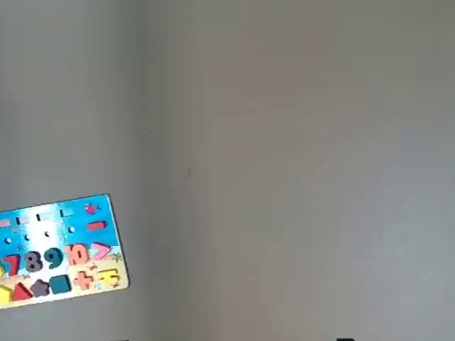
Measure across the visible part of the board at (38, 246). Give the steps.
True size: about 17.7 cm
Endpoints: (32, 207), (48, 300)
Size in the image = sqrt((48 - 32)^2 + (300 - 207)^2) = 94 px
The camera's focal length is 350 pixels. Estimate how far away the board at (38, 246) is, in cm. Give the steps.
Distance = focal length * true size / size in the image = 350 * 17.7 / 94 = 65.9 cm
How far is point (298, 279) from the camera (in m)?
0.656
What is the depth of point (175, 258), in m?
0.648
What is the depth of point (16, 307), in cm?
65.6
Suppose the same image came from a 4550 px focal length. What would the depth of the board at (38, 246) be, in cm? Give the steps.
Distance = focal length * true size / size in the image = 4550 * 17.7 / 94 = 856.8 cm
